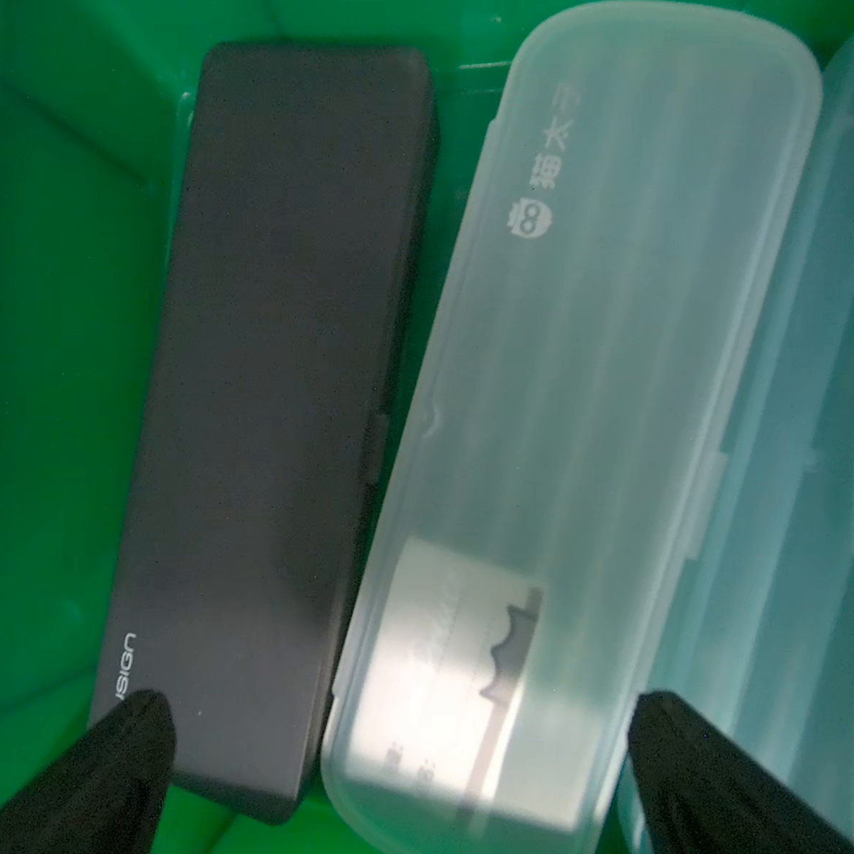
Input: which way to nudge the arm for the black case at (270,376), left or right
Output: left
